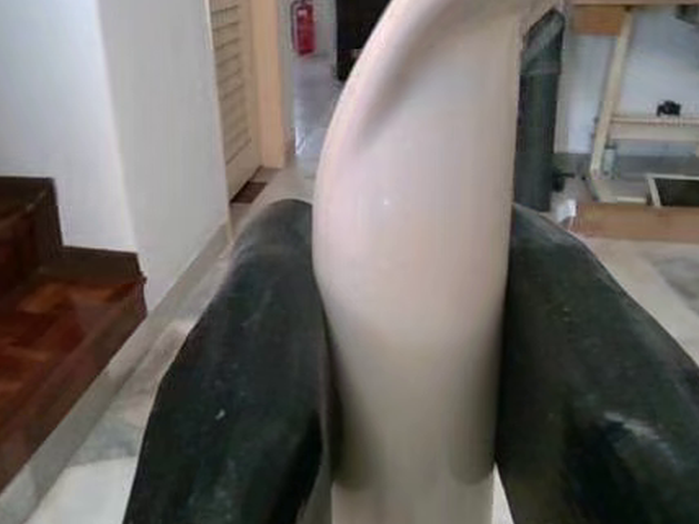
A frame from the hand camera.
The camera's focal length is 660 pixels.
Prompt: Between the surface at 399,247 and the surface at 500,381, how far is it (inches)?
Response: 1 in

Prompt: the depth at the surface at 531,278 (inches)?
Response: 3 in

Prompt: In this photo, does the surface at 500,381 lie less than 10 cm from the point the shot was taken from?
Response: Yes

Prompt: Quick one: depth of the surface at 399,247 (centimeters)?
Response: 6 cm

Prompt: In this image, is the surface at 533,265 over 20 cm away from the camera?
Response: No

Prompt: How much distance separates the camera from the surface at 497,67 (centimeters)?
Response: 6 cm

